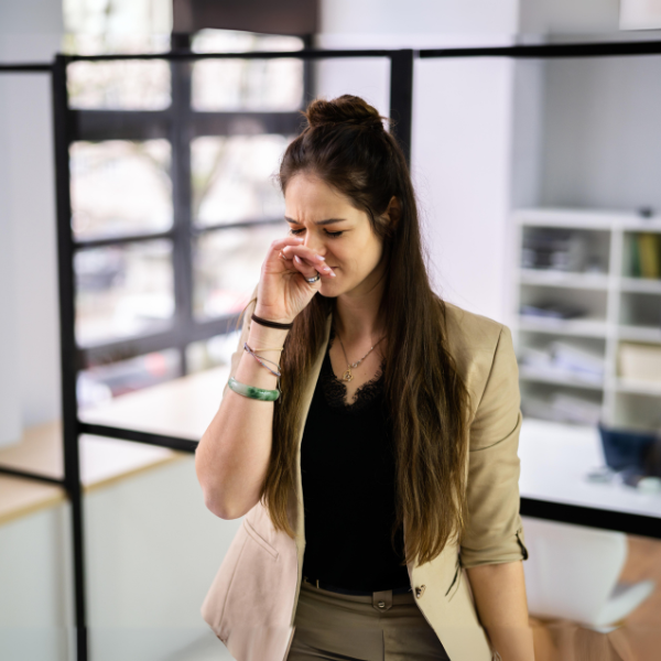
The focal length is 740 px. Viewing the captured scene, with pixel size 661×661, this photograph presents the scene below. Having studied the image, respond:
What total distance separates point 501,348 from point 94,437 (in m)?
2.09

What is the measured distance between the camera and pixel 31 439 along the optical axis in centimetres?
273

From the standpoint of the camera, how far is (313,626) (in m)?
1.10

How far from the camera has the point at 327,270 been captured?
1025mm

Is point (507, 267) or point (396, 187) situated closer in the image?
point (396, 187)

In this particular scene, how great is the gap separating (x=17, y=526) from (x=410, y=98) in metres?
1.68

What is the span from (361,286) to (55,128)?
1.22 meters

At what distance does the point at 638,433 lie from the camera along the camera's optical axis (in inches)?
195

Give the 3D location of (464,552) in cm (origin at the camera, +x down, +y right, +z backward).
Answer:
(34, 21, -114)

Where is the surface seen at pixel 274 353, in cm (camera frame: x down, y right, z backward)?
(3, -8, -107)

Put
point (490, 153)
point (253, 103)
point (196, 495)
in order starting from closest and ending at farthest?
1. point (196, 495)
2. point (253, 103)
3. point (490, 153)

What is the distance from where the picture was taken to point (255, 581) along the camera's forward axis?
1.17 m

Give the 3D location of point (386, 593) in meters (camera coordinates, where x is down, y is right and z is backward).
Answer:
(0.38, 0.08, -1.08)

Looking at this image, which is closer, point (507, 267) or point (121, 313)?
point (121, 313)

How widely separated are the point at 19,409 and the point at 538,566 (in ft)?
6.11

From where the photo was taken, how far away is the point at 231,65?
3656 millimetres

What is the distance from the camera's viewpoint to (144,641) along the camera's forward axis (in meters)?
1.06

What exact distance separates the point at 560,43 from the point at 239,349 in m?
0.85

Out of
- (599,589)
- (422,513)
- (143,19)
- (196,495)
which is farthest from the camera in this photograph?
(143,19)

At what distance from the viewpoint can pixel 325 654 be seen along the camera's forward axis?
1.09 meters

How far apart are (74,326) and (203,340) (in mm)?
1529

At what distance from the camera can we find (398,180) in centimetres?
109

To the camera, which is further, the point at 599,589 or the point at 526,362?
the point at 526,362
